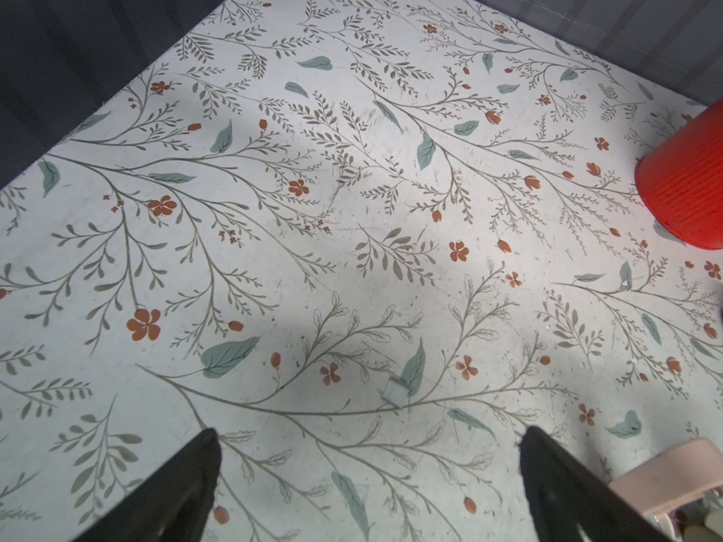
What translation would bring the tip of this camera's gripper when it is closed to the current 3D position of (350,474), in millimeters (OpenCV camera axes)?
(-8, 52, 70)

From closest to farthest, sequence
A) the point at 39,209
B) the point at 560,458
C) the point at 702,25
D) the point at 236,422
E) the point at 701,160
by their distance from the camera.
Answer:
1. the point at 560,458
2. the point at 236,422
3. the point at 39,209
4. the point at 701,160
5. the point at 702,25

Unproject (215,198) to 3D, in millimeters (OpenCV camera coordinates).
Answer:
(-102, -47, 216)

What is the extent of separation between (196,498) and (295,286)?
12.6 cm

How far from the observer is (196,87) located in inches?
9.92

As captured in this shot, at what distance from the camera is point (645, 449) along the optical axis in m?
0.190

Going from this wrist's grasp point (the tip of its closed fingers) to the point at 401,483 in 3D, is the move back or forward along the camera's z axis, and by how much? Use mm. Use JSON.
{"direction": "forward", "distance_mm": 72}

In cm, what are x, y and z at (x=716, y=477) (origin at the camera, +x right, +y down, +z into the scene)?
(14.3, 7.7, 11.8)

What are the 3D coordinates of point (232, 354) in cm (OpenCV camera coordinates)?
(-7.5, 4.5, 17.9)

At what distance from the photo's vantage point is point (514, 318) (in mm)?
213

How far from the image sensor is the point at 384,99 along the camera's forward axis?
0.917 feet

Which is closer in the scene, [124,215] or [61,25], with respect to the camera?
[124,215]

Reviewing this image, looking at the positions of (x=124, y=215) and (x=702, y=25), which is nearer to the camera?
(x=124, y=215)

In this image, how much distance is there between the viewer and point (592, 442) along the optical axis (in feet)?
0.616

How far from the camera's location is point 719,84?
370mm

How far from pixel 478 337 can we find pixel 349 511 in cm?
12.2

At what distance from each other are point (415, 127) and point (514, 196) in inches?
4.05

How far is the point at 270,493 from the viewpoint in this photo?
15.7 cm

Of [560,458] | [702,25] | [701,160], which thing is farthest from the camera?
[702,25]

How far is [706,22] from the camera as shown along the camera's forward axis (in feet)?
1.110

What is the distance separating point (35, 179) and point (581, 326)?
1.259 ft

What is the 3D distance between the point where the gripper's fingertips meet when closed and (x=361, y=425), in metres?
0.086

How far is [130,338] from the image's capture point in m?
0.176

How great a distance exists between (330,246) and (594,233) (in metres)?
0.225

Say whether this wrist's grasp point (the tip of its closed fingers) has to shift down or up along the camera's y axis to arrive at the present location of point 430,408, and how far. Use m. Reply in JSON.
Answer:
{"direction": "down", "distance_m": 0.026}

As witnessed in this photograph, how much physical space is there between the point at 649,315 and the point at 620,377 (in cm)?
6.1
